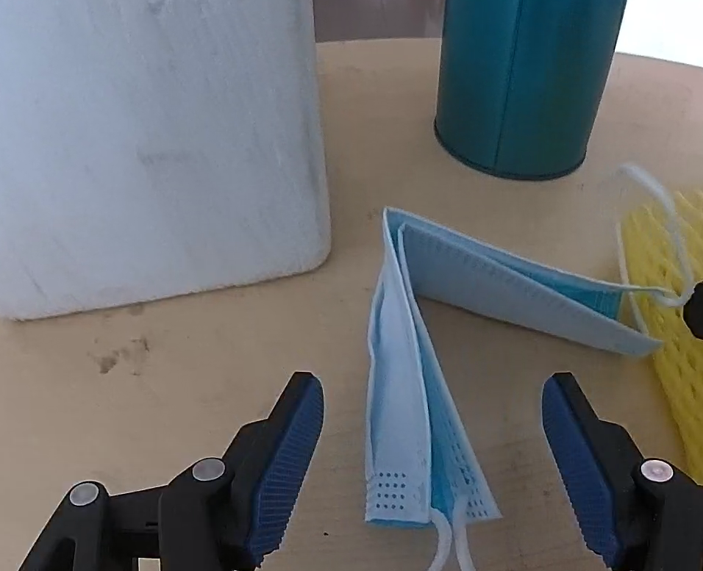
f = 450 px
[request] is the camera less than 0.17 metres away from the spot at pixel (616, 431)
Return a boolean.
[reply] true
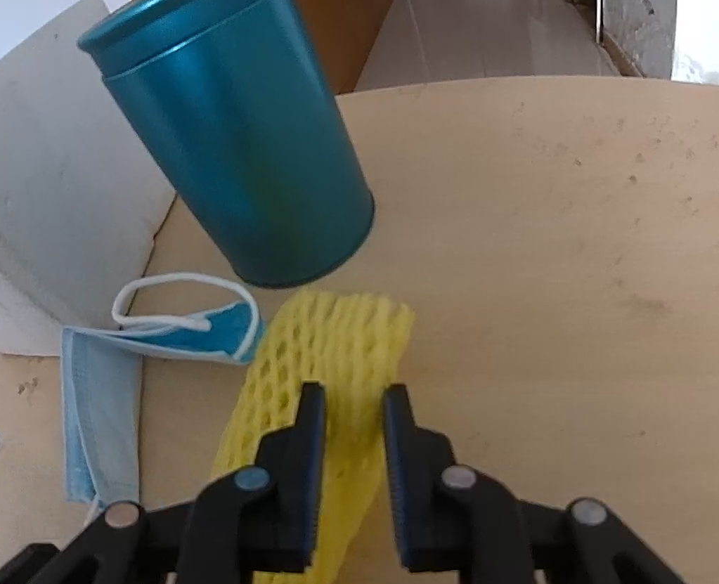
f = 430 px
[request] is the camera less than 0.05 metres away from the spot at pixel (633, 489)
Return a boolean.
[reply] false
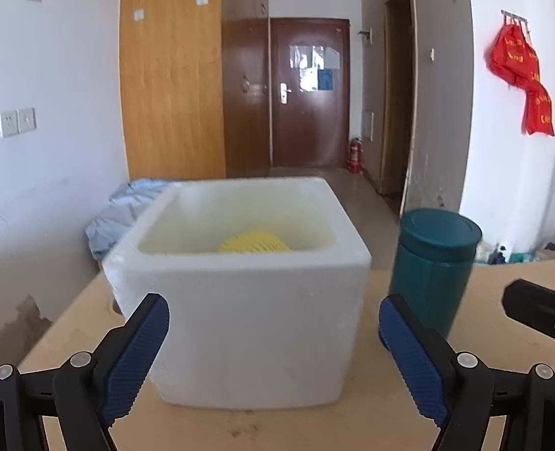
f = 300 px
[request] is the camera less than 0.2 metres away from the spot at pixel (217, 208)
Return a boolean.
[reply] false
